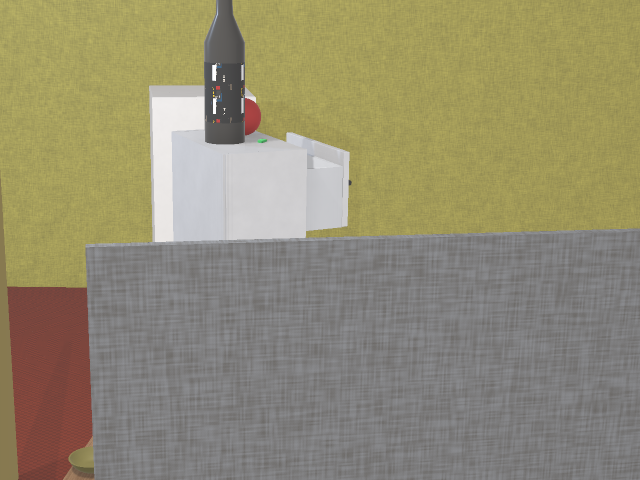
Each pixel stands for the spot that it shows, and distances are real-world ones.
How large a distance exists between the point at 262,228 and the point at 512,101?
3.897 meters

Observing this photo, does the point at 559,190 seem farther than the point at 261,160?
Yes

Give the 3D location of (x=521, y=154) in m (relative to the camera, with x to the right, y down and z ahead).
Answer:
(1.092, -0.463, 5.638)

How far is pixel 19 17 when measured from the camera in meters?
5.381

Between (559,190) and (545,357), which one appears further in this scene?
(559,190)

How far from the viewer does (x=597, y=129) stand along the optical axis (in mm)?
5615

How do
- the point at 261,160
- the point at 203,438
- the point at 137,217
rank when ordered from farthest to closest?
the point at 137,217 → the point at 261,160 → the point at 203,438

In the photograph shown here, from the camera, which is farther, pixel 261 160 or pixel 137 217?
pixel 137 217

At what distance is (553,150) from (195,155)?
3978 mm

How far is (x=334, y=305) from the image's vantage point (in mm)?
1689

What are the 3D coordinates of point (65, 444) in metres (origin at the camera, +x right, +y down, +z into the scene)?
(-0.949, 0.763, 3.880)

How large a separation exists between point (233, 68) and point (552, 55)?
12.833 feet

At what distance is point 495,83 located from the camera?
5536mm

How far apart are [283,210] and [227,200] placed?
11.4cm

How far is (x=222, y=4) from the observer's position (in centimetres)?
189.9

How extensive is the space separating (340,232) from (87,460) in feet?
12.165

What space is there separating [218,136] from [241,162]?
112mm

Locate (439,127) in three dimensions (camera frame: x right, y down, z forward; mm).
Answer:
(642, -604, 5588)

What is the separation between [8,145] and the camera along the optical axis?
5548mm

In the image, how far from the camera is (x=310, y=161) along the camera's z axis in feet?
6.814

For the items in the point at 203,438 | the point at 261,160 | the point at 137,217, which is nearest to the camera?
the point at 203,438

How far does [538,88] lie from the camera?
5549 mm

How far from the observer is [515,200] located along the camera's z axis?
5702 mm
